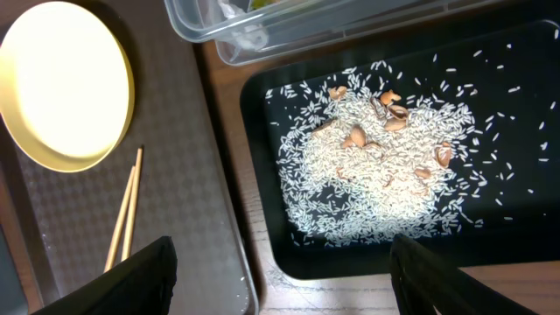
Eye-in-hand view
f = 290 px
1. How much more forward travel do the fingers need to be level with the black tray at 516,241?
The approach-axis offset between the TCP and the black tray at 516,241 is 0.114 metres.
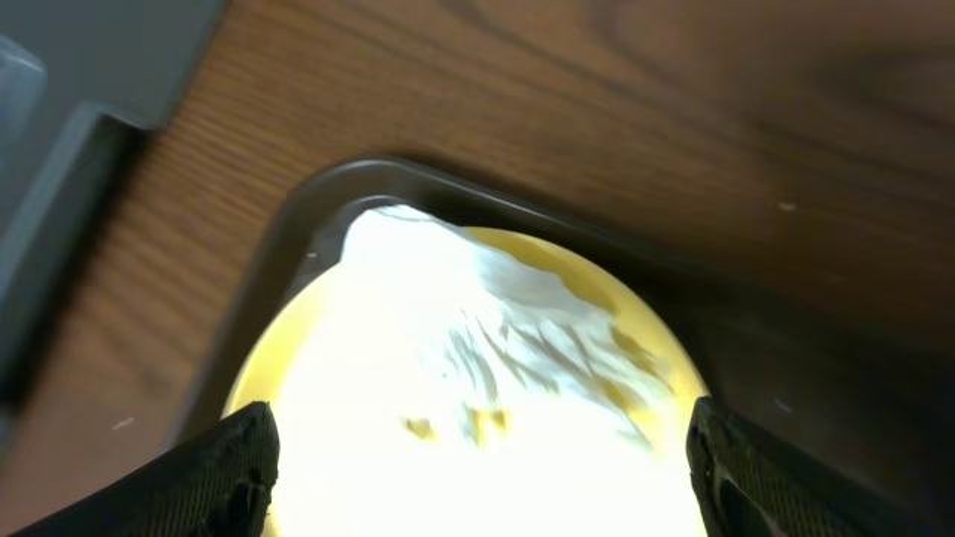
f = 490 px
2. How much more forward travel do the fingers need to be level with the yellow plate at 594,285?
The approach-axis offset between the TCP and the yellow plate at 594,285 is 0.090 metres.
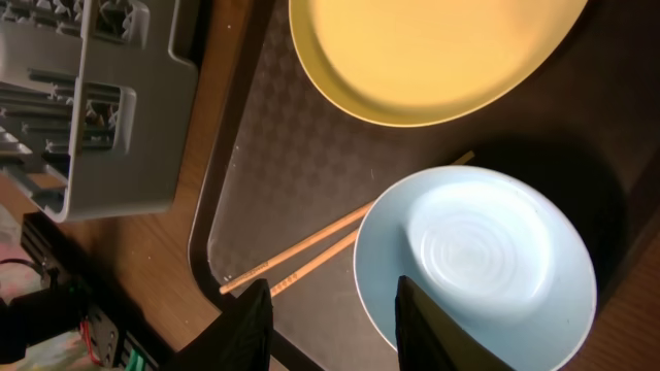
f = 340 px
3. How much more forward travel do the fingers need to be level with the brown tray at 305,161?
The approach-axis offset between the TCP and the brown tray at 305,161 is 0.186 metres.
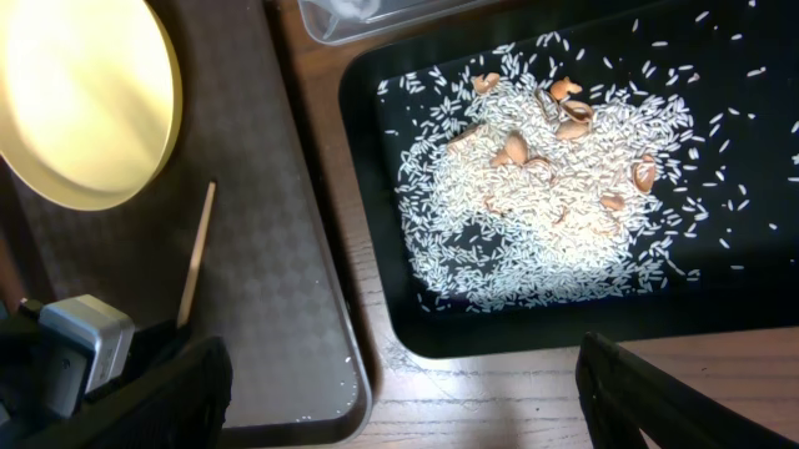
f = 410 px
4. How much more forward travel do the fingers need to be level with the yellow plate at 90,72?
The approach-axis offset between the TCP and the yellow plate at 90,72 is 0.259 metres.
